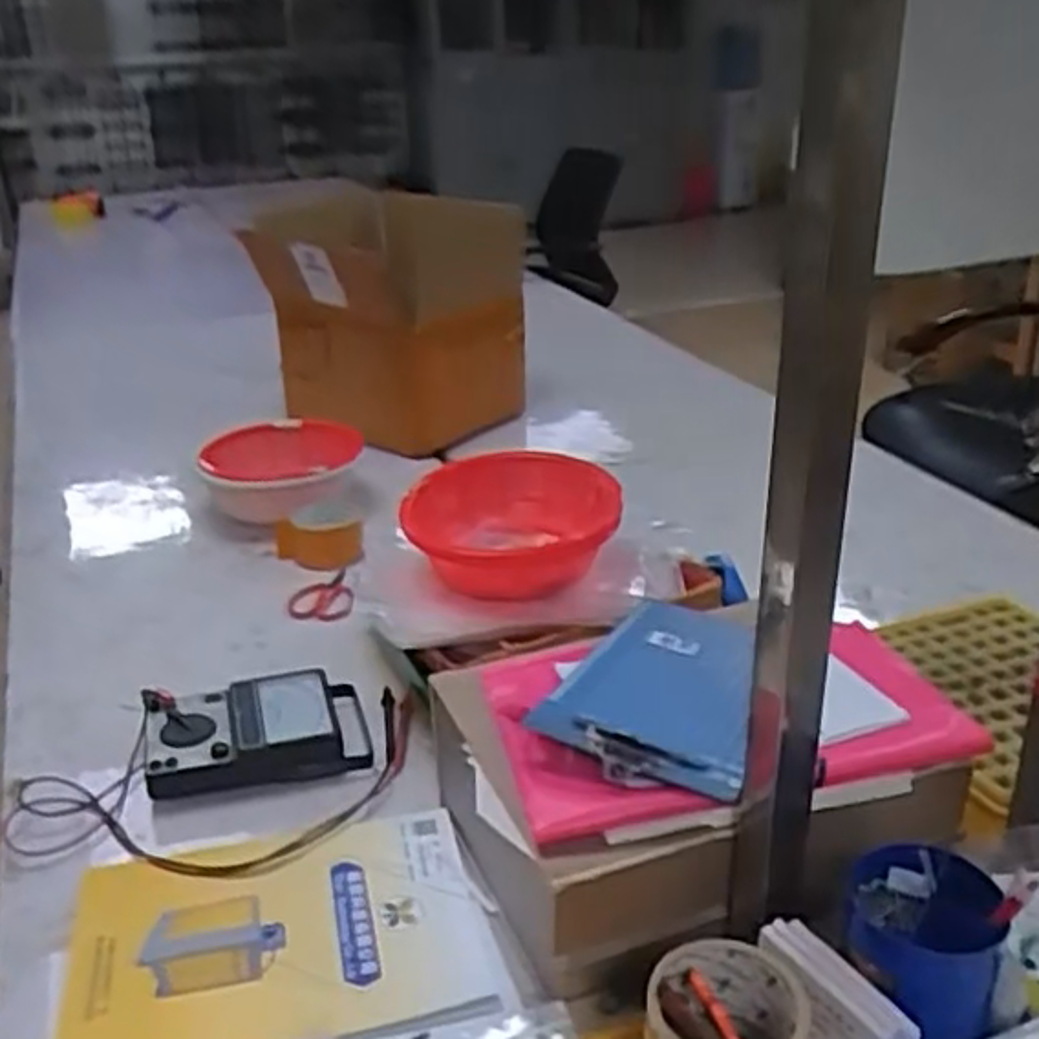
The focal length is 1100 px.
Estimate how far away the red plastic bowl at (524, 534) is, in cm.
107.6
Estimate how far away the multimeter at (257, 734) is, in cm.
99.0
